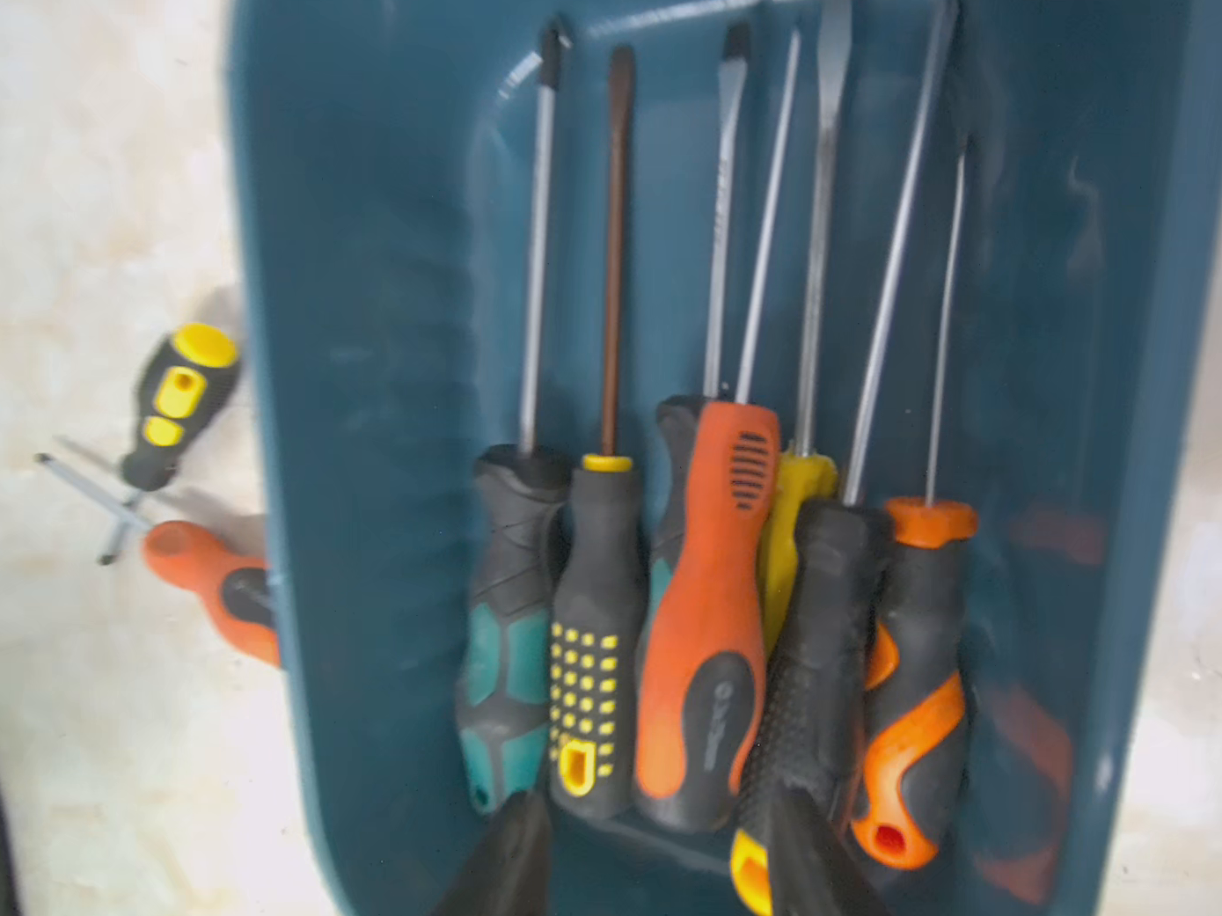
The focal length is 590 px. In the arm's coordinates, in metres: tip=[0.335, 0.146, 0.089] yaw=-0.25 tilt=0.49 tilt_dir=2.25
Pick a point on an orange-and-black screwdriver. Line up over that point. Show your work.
Orange-and-black screwdriver: at (914, 688)
Where the gripper would land: (720, 699)
Error right in the image ≈ 0.036 m
Error up in the image ≈ -0.004 m
Image right, in the arm's axes = (cos(yaw), sin(yaw)) = (cos(-0.25), sin(-0.25)) = (0.969, -0.247)
Image up, in the arm's axes = (-sin(yaw), cos(yaw)) = (0.247, 0.969)
Move = error right × image right + error up × image up = 0.036 × (0.969, -0.247) + (-0.004) × (0.247, 0.969) = (0.034, -0.013) m
Target = tip + move = (0.335, 0.146) + (0.034, -0.013) = (0.369, 0.133) m
Length of the move = √(0.034² + (-0.013)²) = 0.036 m
Already lined up (within 0.02 m)? 0.036 ≥ 0.02, so no
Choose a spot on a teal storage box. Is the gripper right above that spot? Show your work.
Teal storage box: at (398, 6)
Where the gripper would land: (720, 699)
Error right in the image ≈ -0.075 m
Error up in the image ≈ 0.133 m
Image right, in the arm's axes = (cos(yaw), sin(yaw)) = (cos(-0.25), sin(-0.25)) = (0.969, -0.247)
Image up, in the arm's axes = (-sin(yaw), cos(yaw)) = (0.247, 0.969)
Move = error right × image right + error up × image up = -0.075 × (0.969, -0.247) + 0.133 × (0.247, 0.969) = (-0.040, 0.147) m
Target = tip + move = (0.335, 0.146) + (-0.040, 0.147) = (0.295, 0.293) m
Length of the move = √((-0.040)² + 0.147²) = 0.152 m
Lined up (within 0.02 m)? 0.152 ≥ 0.02, so no
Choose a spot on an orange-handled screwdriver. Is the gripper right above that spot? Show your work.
Orange-handled screwdriver: at (187, 556)
Where the gripper would land: (720, 699)
Error right in the image ≈ -0.231 m
Error up in the image ≈ -0.013 m (as if seen from straight overhead; perspective puts the point's pixel above the landing spot)
Image right, in the arm's axes = (cos(yaw), sin(yaw)) = (cos(-0.25), sin(-0.25)) = (0.969, -0.247)
Image up, in the arm's axes = (-sin(yaw), cos(yaw)) = (0.247, 0.969)
Move = error right × image right + error up × image up = -0.231 × (0.969, -0.247) + (-0.013) × (0.247, 0.969) = (-0.227, 0.044) m
Target = tip + move = (0.335, 0.146) + (-0.227, 0.044) = (0.108, 0.190) m
Length of the move = √((-0.227)² + 0.044²) = 0.231 m
Lined up (within 0.02 m)? 0.231 ≥ 0.02, so no
